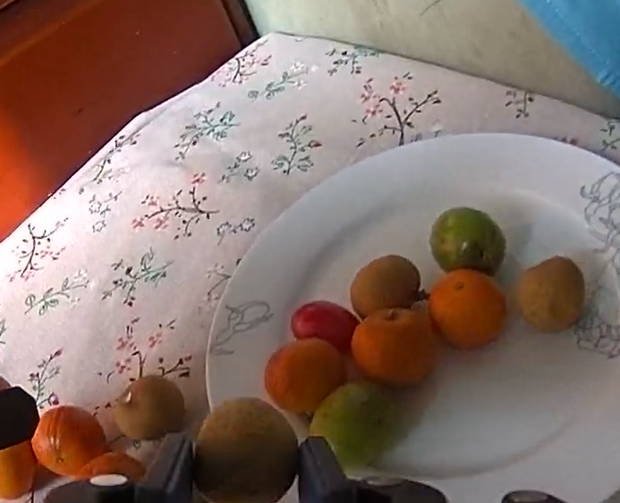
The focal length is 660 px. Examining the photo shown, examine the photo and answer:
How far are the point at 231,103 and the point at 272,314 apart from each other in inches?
8.32

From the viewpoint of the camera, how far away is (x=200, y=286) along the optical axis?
0.335 metres

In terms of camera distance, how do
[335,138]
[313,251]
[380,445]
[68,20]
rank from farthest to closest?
[68,20], [335,138], [313,251], [380,445]

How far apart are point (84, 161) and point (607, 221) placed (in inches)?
14.21

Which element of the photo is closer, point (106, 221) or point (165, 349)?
point (165, 349)

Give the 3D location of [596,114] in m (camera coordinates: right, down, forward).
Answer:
(0.148, -0.071, 0.316)

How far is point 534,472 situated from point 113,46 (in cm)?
39.5

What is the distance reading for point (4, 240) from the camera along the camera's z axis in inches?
17.27

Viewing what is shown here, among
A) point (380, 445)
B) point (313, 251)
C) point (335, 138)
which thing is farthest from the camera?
point (335, 138)

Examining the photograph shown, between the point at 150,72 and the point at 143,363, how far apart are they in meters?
0.255

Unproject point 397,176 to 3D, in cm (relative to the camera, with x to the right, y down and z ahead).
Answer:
(4.3, -3.7, 32.3)

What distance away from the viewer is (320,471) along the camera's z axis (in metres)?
0.109

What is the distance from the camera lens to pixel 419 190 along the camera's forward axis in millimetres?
316

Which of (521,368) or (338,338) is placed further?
(338,338)

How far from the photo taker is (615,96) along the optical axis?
31.3 cm

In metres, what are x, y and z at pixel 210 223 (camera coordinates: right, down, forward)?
(-0.055, -0.016, 0.371)

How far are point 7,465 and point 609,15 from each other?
34.5 centimetres

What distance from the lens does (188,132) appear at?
0.444m

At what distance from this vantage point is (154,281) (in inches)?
13.93

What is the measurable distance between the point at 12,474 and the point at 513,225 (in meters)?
0.246

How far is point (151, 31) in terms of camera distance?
465mm

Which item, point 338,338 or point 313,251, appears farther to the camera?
point 313,251

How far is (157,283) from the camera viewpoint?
35.1 cm
